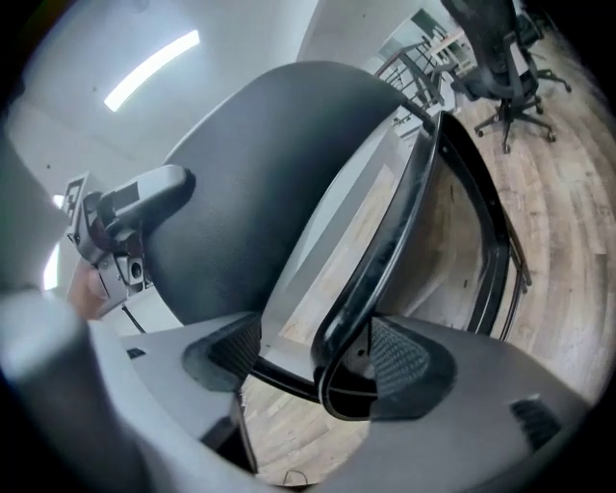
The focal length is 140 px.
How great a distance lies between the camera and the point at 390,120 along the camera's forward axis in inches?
7.83

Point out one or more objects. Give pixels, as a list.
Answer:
- black frame tube (385, 261)
